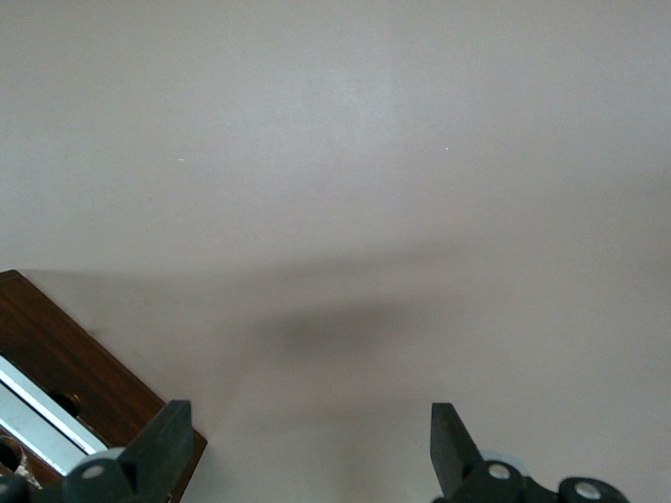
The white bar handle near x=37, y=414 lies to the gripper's left.
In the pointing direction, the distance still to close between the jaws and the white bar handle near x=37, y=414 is 22 centimetres.
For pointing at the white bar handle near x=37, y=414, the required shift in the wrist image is down.
